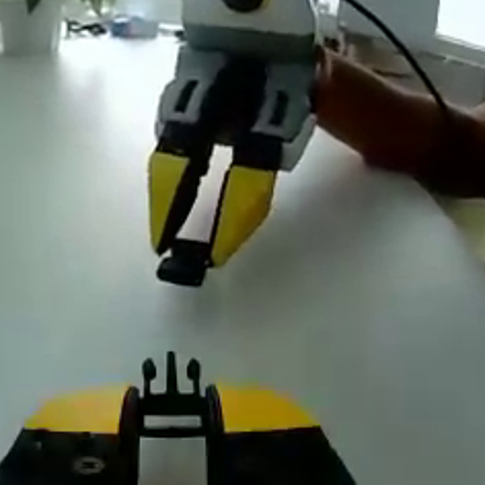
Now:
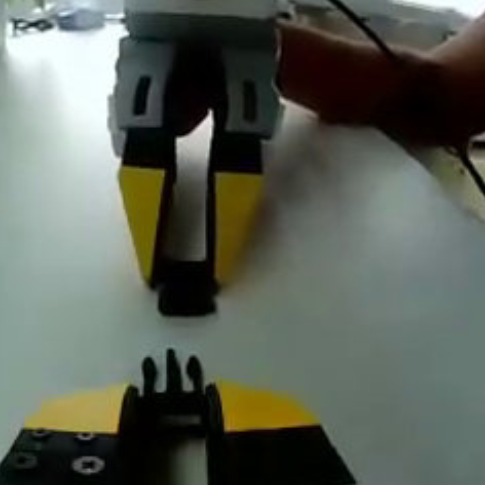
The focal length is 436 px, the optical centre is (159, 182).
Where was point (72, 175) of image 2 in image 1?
[115, 182]
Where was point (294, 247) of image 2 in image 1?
[312, 270]
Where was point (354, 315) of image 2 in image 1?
[357, 337]
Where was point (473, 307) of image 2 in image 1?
[469, 344]
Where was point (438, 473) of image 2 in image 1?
out of view
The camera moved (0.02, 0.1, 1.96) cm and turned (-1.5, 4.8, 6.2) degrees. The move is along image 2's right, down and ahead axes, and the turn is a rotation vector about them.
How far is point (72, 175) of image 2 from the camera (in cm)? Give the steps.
Match in image 1: (115, 182)
Lens distortion: small
Corrected for the turn = (115, 182) rotated by (1.5, -4.8, -6.2) degrees = (77, 177)
Parallax in x = 77 - 72 = 5 px, too small to triangulate
Depth: about 28.0 cm
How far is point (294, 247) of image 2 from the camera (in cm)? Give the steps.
Match in image 1: (312, 270)
Lens distortion: too large to triangulate
Depth: about 20.4 cm
